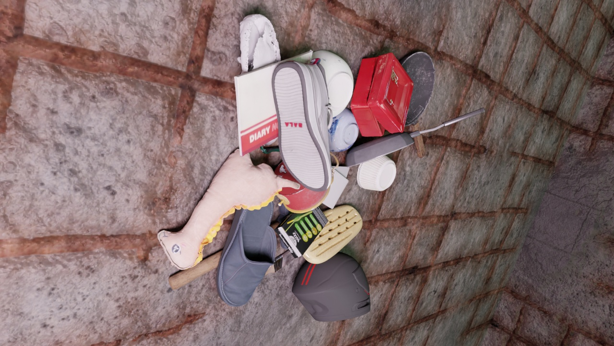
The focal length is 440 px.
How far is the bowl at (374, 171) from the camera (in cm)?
122.3
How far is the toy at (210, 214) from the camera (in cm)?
85.5
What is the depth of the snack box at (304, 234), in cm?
102.0
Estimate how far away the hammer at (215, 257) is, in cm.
97.4
